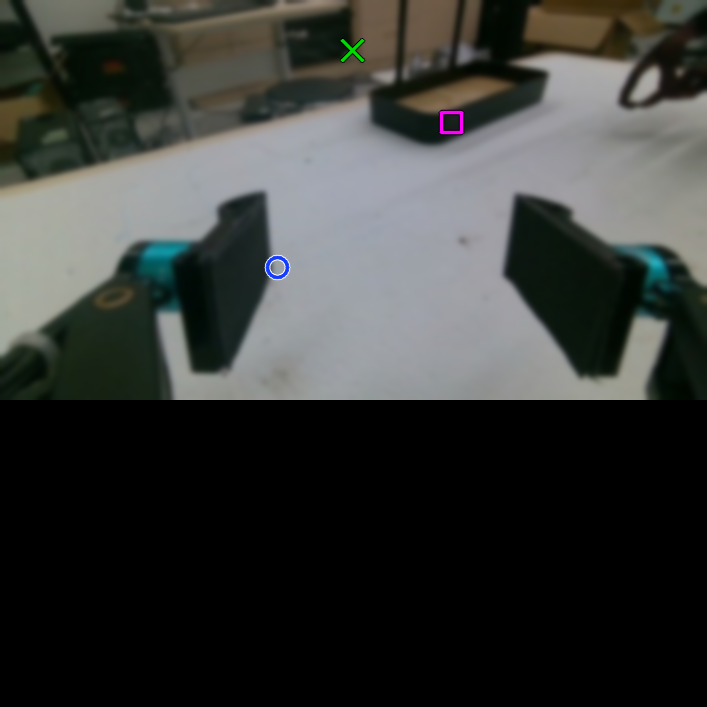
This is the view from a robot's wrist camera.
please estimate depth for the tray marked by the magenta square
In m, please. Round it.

0.3

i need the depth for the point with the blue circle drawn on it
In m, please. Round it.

0.2

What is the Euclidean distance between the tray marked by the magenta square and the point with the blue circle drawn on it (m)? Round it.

0.2

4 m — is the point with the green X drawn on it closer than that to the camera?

Yes.

